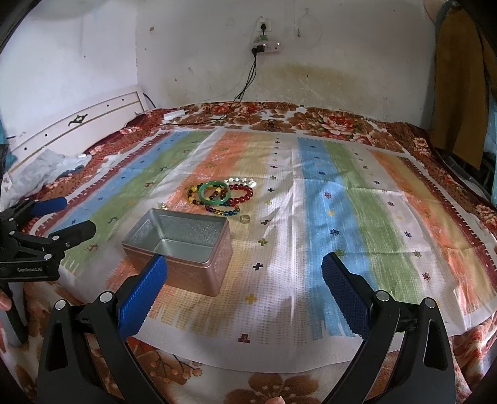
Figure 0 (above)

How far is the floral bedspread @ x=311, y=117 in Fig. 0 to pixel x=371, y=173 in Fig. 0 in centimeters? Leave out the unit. 54.2
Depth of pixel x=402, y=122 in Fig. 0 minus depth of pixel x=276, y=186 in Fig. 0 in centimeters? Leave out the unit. 36.7
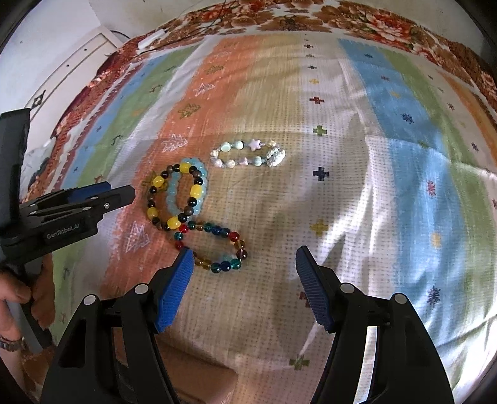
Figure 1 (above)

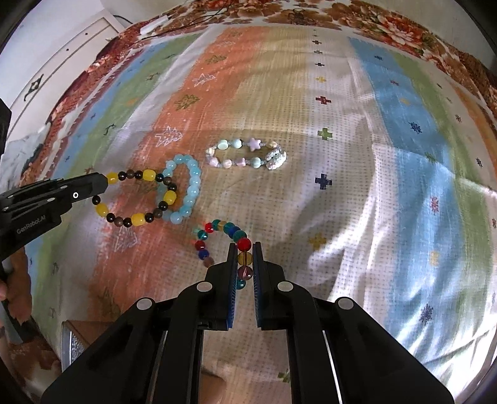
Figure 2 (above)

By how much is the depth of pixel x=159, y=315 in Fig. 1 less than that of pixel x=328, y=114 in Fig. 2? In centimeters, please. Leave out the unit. 13.6
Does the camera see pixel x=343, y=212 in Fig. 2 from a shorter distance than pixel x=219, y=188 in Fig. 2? Yes.
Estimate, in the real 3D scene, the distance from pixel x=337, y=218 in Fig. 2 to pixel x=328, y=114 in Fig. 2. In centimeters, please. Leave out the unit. 12.6
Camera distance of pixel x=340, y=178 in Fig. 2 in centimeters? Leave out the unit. 16.7
